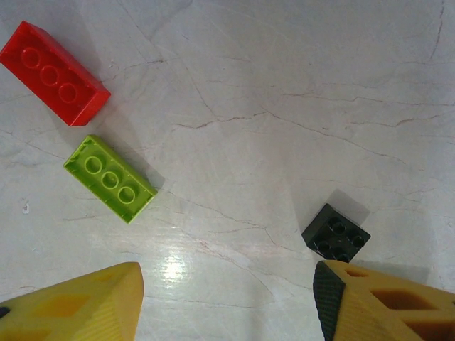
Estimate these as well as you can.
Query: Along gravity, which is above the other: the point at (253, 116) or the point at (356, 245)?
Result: The point at (356, 245) is higher.
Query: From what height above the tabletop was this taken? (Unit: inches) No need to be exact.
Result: It's 8 inches up.
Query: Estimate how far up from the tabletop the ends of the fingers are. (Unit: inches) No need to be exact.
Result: The drop is 5 inches.
